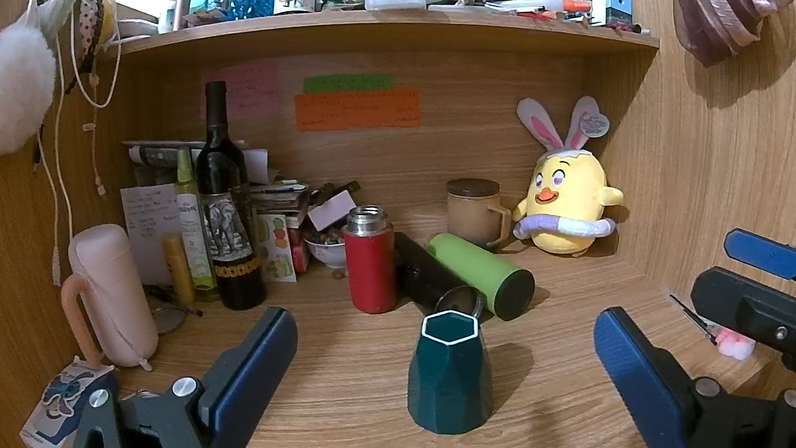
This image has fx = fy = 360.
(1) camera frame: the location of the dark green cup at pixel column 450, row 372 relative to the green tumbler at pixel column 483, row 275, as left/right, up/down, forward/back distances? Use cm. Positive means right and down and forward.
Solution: [-4.2, +3.9, -18.4]
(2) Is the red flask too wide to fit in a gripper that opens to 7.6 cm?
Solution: nope
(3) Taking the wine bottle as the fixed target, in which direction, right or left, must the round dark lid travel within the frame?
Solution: left
